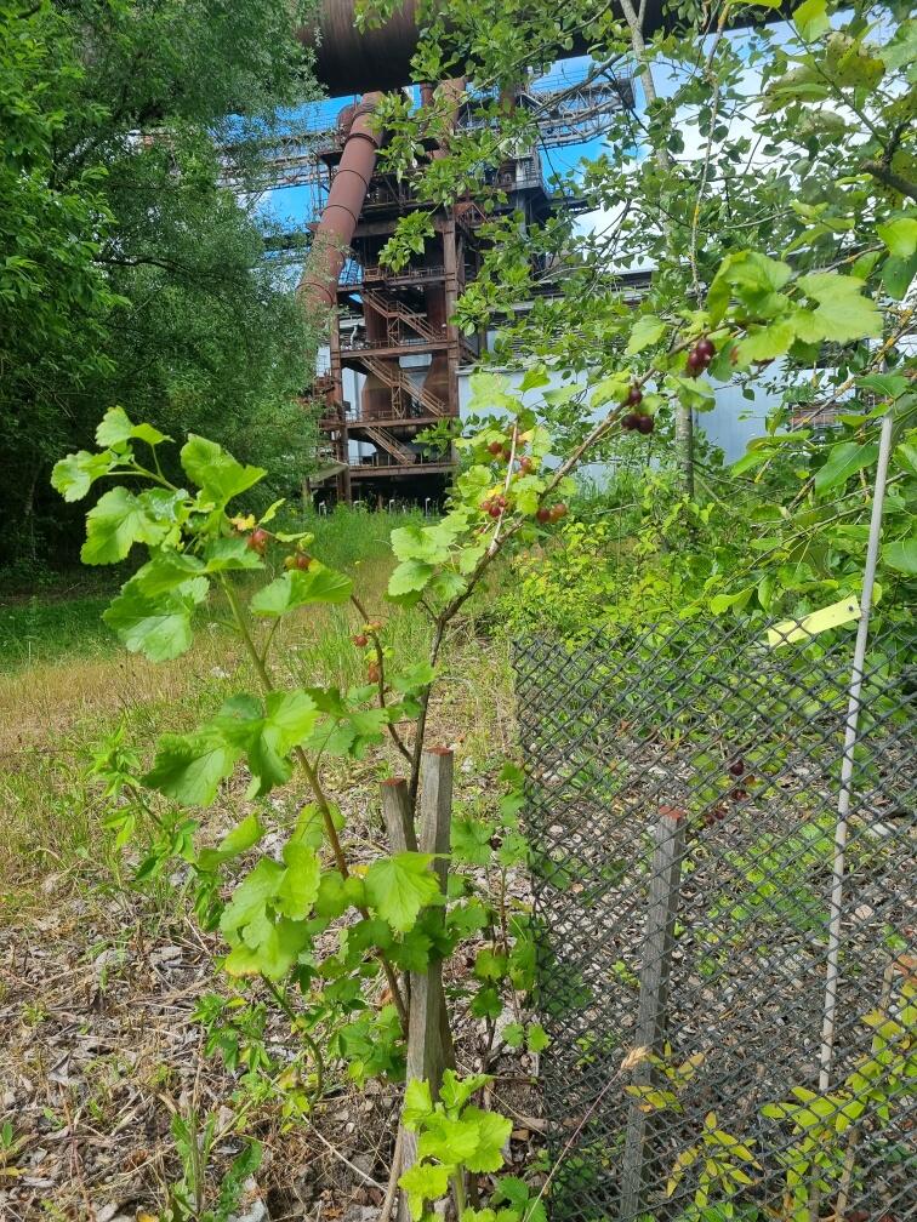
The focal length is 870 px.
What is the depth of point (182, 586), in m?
1.029
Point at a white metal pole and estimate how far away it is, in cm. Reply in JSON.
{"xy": [848, 771], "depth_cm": 111.6}
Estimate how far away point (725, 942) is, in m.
1.266
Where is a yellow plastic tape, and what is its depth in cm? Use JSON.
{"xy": [814, 622], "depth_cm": 110.6}
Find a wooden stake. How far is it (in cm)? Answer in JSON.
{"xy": [399, 815], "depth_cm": 128.6}
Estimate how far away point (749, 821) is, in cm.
122.6
